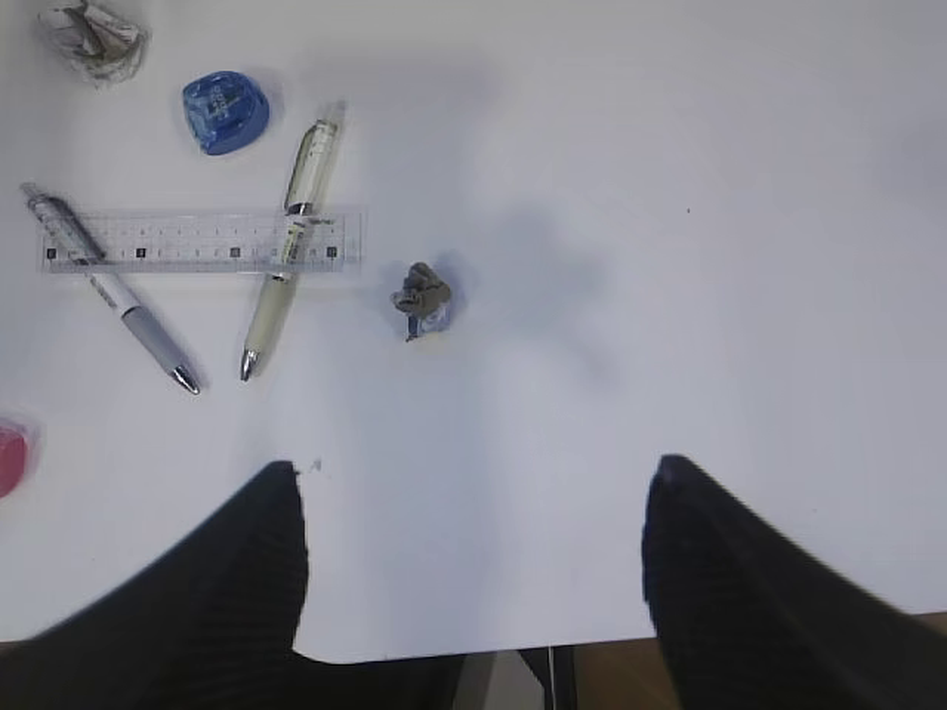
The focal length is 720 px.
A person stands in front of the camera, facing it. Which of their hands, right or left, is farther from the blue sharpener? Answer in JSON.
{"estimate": "left"}
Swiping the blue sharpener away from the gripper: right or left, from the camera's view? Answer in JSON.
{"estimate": "left"}
